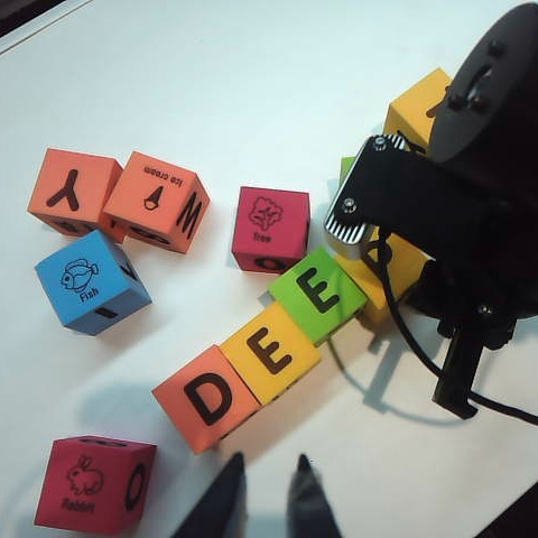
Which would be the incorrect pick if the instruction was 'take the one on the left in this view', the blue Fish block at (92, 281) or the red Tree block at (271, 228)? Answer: the red Tree block
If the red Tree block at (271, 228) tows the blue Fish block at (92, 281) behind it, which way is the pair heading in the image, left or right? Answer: right
